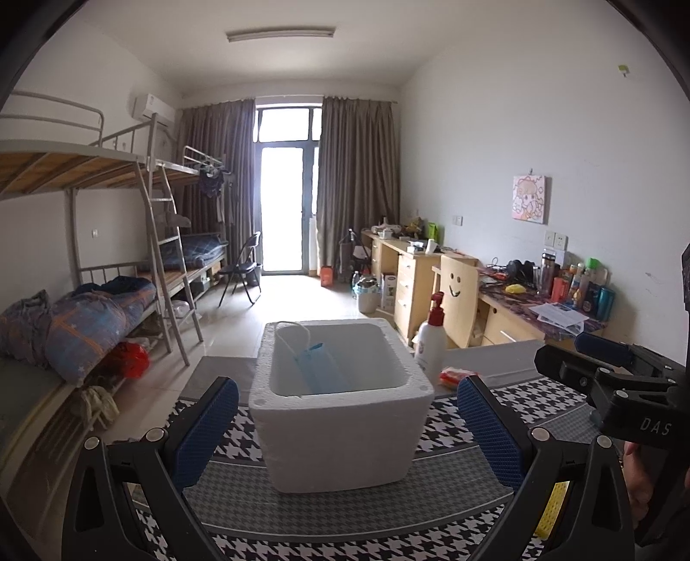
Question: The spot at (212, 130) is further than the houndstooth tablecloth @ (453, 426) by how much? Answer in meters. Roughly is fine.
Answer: about 2.5 metres

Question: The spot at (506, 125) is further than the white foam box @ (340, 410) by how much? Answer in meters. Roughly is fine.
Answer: about 1.1 metres

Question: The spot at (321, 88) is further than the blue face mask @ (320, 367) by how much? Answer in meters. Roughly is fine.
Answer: about 2.6 metres

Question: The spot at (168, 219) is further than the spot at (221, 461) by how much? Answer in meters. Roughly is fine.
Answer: about 1.3 metres

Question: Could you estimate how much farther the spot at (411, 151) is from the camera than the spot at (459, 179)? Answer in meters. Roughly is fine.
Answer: about 1.0 metres

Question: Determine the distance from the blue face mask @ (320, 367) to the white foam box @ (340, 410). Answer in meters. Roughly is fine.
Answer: about 0.1 metres

